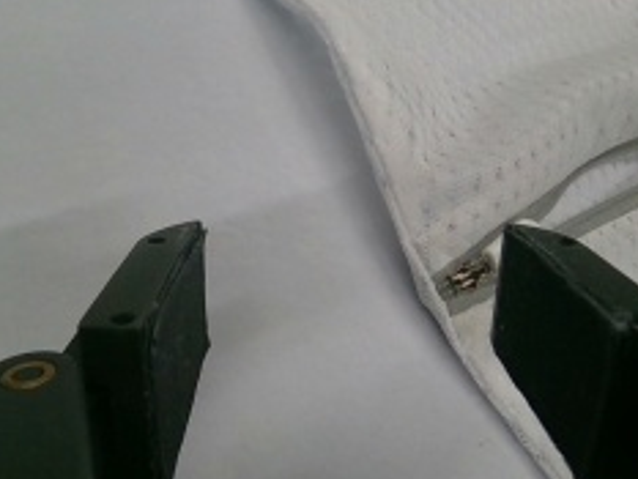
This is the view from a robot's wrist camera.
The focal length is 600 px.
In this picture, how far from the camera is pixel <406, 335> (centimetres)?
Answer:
14.9 centimetres
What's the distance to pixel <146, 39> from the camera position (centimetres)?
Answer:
15.2 centimetres
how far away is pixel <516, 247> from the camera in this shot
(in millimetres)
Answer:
99 millimetres
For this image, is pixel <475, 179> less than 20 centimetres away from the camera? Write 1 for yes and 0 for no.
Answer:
1
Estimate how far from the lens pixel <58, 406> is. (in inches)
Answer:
2.4 inches
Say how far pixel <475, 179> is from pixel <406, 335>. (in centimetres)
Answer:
4.4 centimetres
